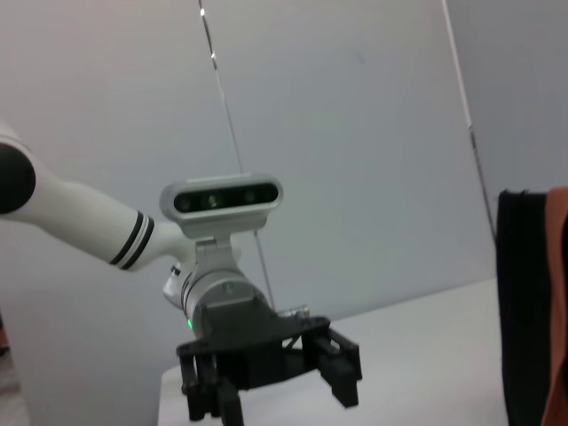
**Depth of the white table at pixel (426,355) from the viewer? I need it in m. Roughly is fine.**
0.71 meters

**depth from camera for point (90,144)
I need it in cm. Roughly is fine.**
87 centimeters

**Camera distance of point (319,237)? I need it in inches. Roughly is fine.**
37 inches

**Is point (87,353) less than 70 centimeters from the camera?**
no

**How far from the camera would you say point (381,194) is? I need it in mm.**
944 millimeters

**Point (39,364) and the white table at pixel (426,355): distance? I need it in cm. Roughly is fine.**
60 centimeters

